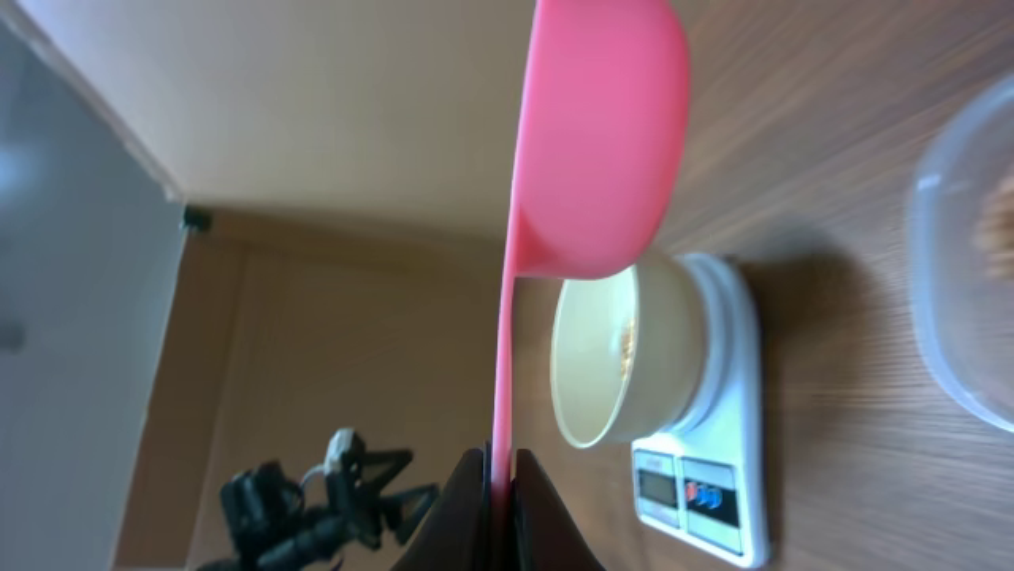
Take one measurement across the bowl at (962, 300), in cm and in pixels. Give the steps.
Physical span: about 9.6 cm
Edge pixels: (961, 111), (961, 403)
Span in pixels = 403 - 111 = 292 px
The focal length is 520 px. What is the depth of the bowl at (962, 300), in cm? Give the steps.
Depth = focal length * physical span / span in pixels = 520 * 9.6 / 292 = 17.1 cm
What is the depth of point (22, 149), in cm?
230.9
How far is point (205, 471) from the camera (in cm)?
104.3
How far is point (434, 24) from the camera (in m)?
0.579
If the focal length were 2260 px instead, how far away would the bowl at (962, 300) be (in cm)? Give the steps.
Depth = focal length * physical span / span in pixels = 2260 * 9.6 / 292 = 74.3 cm
